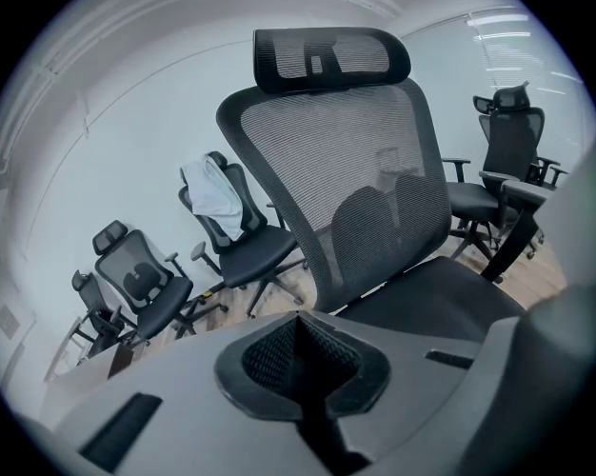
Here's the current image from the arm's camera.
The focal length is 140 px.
Q: Pixel 190,246 — depth, in meters? Number only.
A: 1.083
Q: I want the one farther from the camera, pixel 166,235 or pixel 314,208.
A: pixel 166,235
Q: is pixel 320,206 closer than 0.1 m to the camera
A: no
Q: What depth does the camera see pixel 329,122 at, in meters? Number only.
A: 0.232
Q: Straight-line distance, pixel 314,208 to pixel 257,186, in meters? Number only.
A: 0.986
